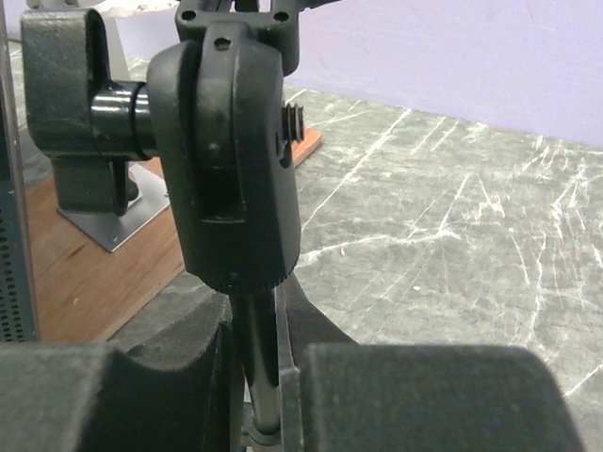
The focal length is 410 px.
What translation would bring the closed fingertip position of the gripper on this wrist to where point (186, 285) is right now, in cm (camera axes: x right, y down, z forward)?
(-9.7, 3.9, 23.7)

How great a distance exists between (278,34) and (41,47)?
48mm

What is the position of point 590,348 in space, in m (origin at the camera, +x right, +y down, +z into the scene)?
(0.237, 0.101, 0.347)

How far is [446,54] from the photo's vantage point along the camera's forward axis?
49.2 centimetres

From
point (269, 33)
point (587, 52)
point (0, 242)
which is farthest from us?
point (587, 52)

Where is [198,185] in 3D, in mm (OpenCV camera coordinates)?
(-20, -8, 77)

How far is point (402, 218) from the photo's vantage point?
0.436 metres

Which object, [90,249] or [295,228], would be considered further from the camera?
[90,249]

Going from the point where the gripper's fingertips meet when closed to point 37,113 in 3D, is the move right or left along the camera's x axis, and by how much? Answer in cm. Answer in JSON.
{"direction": "left", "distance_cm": 3.8}

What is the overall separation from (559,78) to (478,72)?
0.084 meters

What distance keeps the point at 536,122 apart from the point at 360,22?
0.248 metres

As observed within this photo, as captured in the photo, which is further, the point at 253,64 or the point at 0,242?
the point at 0,242

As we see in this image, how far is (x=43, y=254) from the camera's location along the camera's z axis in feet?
1.297

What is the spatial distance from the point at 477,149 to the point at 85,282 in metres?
0.460

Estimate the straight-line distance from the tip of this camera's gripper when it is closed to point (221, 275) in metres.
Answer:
0.061

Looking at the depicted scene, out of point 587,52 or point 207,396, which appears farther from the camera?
point 587,52

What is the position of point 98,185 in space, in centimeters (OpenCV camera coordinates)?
(-4.4, -0.9, 8.7)

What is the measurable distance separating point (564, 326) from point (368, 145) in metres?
0.278

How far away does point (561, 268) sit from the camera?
0.397 metres

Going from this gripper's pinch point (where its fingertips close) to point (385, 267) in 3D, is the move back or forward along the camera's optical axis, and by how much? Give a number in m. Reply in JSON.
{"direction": "forward", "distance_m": 0.250}

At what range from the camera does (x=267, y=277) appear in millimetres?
90

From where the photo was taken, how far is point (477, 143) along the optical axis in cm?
51.1

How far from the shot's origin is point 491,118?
0.529 metres

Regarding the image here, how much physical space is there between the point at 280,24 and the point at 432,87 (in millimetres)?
489

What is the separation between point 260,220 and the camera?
0.081 m

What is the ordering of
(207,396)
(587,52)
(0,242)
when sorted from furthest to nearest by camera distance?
(587,52), (0,242), (207,396)

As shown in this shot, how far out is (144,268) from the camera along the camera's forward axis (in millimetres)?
387
